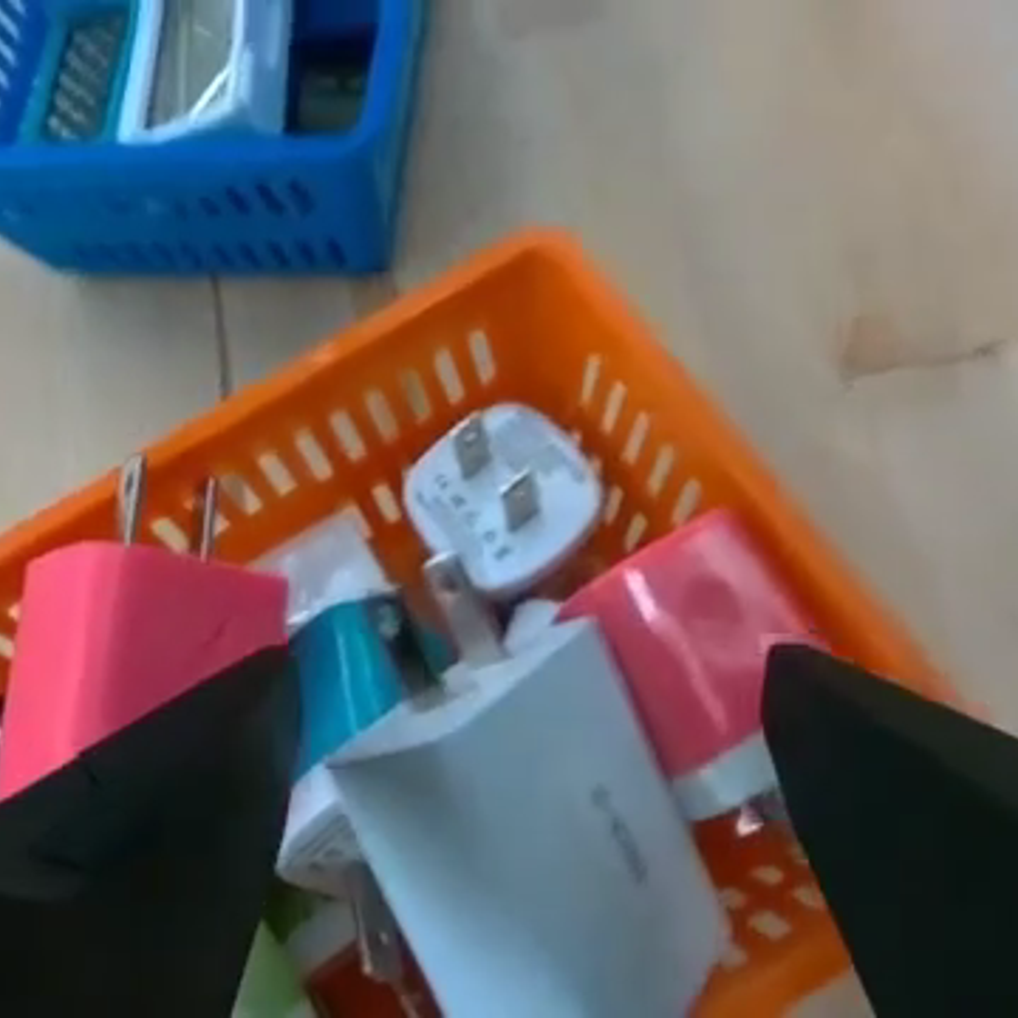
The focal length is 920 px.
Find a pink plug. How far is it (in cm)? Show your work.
Pixel: (694, 612)
Edge pixels: (641, 718), (801, 616)
Size in the image = sqrt((801 - 641)**2 + (718 - 616)**2) = 190 px
Real size ~ 2.5 cm
Depth = focal length * real size / size in the image = 920 * 2.5 / 190 = 12.1 cm
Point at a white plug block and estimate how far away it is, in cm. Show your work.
Pixel: (499, 484)
Edge pixels: (451, 437), (559, 564)
Size in the image = sqrt((559 - 451)**2 + (564 - 437)**2) = 167 px
Real size ~ 2.7 cm
Depth = focal length * real size / size in the image = 920 * 2.7 / 167 = 14.9 cm
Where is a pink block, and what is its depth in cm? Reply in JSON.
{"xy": [142, 617], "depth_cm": 11.7}
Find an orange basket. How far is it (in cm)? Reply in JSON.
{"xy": [518, 329], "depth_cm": 15.6}
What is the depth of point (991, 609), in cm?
16.9
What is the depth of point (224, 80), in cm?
18.5
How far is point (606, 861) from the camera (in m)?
0.106
